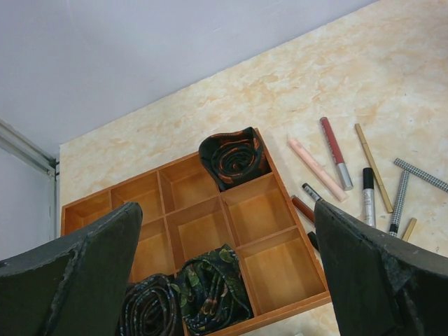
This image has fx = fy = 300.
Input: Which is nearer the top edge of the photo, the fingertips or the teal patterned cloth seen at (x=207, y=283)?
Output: The fingertips are closer to the top edge than the teal patterned cloth seen at (x=207, y=283).
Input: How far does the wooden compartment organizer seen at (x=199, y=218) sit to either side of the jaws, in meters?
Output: Approximately 0.041 meters to the left.
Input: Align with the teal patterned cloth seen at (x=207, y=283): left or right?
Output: The teal patterned cloth seen at (x=207, y=283)? left.
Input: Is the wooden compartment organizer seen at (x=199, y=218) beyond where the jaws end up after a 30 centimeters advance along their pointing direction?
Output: No.
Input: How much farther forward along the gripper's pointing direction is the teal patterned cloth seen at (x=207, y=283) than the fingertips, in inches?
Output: Close to 1.6 inches.
